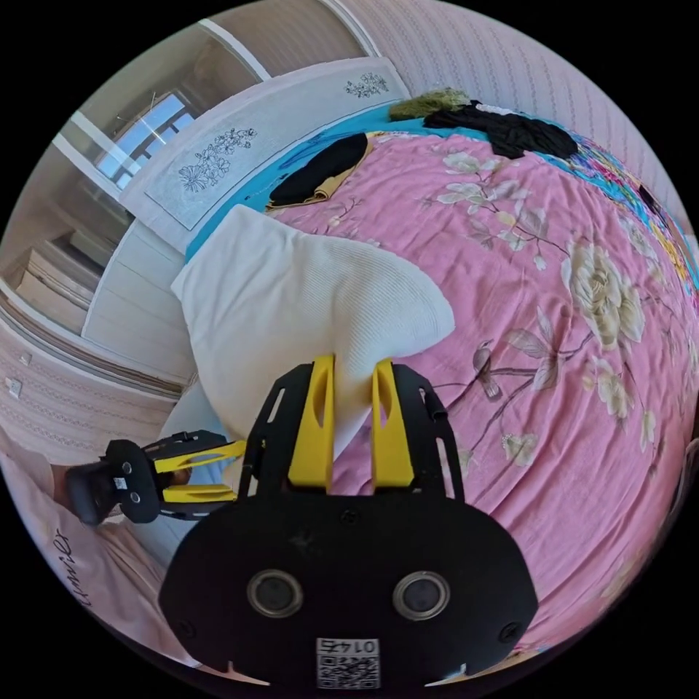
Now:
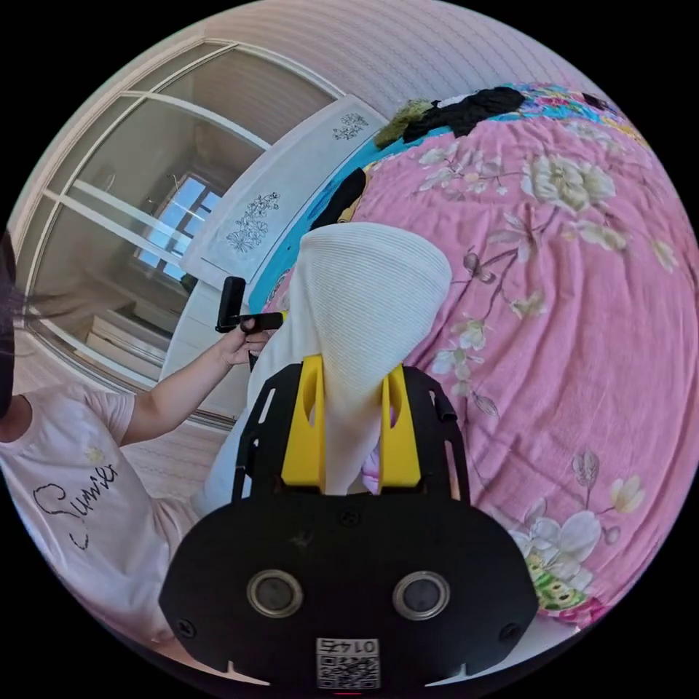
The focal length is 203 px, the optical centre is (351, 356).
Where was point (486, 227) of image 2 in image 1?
[512, 314]
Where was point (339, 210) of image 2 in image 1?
[322, 176]
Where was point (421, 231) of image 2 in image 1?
[429, 269]
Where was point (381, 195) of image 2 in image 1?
[382, 180]
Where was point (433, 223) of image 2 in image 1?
[447, 263]
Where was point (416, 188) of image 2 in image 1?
[432, 193]
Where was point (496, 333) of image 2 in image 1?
[479, 470]
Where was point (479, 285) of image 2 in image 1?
[481, 398]
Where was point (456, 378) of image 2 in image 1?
hidden
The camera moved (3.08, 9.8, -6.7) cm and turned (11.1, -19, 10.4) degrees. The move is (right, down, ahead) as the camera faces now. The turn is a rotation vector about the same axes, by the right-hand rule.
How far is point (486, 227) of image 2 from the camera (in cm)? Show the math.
Same point in image 1: (512, 314)
Lens distortion: too large to triangulate
Depth by eye ≈ 16.5 cm
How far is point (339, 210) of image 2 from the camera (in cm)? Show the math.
Same point in image 1: (322, 176)
Lens distortion: too large to triangulate
Depth by eye ≈ 46.8 cm
